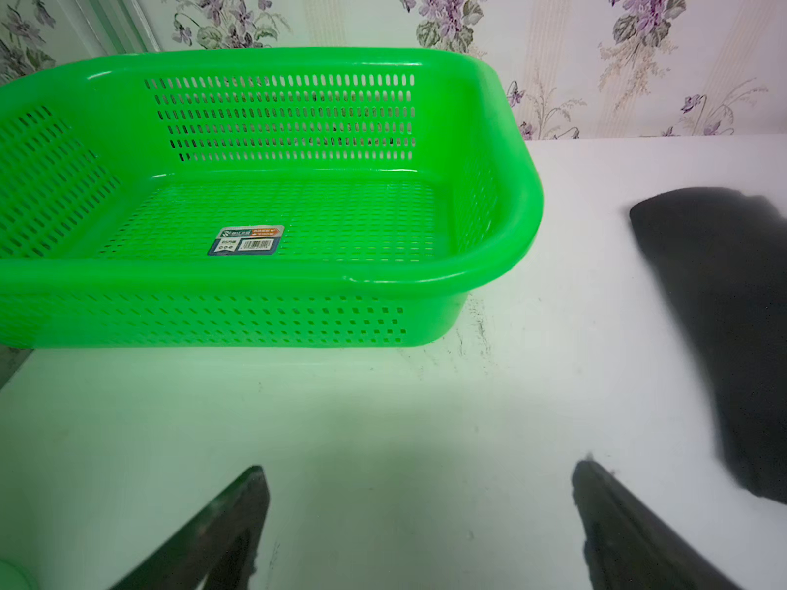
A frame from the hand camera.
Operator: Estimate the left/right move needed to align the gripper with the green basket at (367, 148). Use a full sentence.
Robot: To be in line with the green basket at (367, 148), the fingertips should slide 0.057 metres to the left.
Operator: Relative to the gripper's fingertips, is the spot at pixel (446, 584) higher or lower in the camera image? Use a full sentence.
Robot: In the camera image, the spot at pixel (446, 584) appears lower than the gripper's fingertips.
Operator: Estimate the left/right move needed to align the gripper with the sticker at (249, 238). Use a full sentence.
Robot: To be in line with the sticker at (249, 238), the fingertips should slide 0.148 metres to the left.
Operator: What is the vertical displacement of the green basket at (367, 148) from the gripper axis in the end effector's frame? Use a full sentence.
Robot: In the gripper frame, the vertical correction needed to align with the green basket at (367, 148) is 0.058 metres up.
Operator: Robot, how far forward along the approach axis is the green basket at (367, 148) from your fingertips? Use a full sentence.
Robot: Along where the gripper points, the separation between its tips and the green basket at (367, 148) is 0.284 metres.
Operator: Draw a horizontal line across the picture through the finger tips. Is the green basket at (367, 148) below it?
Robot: No.
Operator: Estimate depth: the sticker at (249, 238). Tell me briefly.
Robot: The scene depth at the sticker at (249, 238) is 0.278 metres.
